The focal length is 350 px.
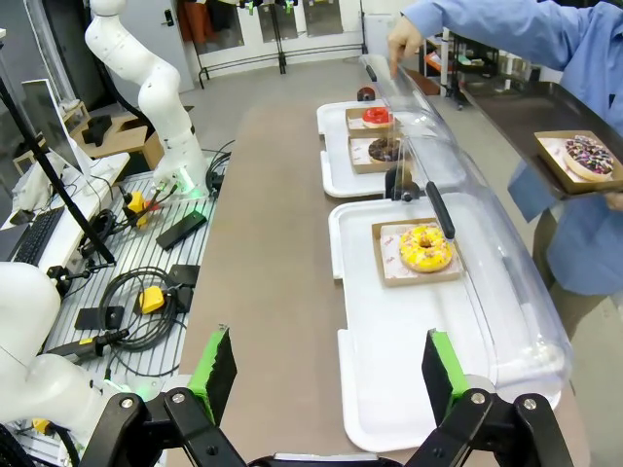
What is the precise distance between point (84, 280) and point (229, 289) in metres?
0.571

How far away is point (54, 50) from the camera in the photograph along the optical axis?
9.299 ft

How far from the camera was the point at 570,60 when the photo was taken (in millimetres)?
453

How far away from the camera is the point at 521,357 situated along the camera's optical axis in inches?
11.28

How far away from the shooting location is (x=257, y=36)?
12.043ft

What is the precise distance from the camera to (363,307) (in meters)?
0.542

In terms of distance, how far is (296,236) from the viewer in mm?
682

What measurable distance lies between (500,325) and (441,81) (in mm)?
3342

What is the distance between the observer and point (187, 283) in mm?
808

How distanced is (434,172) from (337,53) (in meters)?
4.090

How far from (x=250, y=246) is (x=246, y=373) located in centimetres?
26.2

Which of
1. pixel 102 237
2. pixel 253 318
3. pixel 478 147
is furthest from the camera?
pixel 478 147

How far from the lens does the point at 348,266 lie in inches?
23.68

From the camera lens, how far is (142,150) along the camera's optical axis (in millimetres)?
2387

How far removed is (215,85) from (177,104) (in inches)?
129.64

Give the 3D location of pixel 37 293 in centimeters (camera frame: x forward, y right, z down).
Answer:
(36.5, -36.6, 6.9)

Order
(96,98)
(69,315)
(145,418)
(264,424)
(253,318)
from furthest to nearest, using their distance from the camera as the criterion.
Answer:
(96,98)
(69,315)
(253,318)
(264,424)
(145,418)

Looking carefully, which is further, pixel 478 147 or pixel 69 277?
pixel 478 147

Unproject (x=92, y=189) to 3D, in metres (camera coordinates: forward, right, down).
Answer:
(1.052, -0.760, -0.182)

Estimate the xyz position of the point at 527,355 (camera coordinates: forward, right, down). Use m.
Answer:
(0.289, 0.210, 0.111)

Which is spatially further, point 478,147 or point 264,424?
point 478,147

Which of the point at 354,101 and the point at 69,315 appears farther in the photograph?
the point at 354,101

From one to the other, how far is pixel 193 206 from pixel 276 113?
15.72 inches
